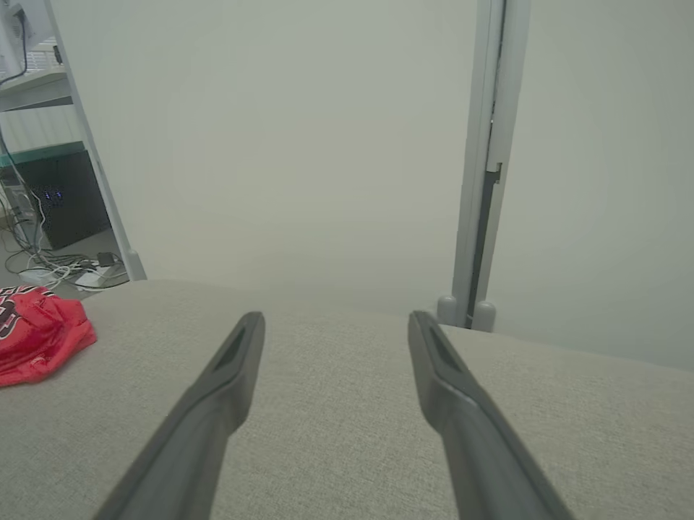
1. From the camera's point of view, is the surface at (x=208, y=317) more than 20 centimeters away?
yes
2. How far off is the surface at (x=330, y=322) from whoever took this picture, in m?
0.448 meters
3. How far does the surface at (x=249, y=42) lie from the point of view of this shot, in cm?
71.9 centimeters
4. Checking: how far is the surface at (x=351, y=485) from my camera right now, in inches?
9.2 inches
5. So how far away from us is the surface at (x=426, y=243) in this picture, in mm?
731 millimeters
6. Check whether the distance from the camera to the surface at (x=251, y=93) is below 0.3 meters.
no
